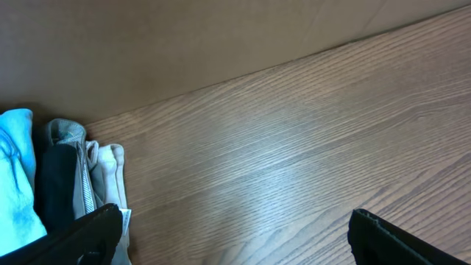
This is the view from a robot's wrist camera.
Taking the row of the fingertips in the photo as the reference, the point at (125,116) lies above it.
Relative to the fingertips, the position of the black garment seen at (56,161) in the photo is higher.
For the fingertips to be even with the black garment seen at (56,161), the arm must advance 152mm.
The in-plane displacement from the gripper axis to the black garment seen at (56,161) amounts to 201mm left and 73mm down.
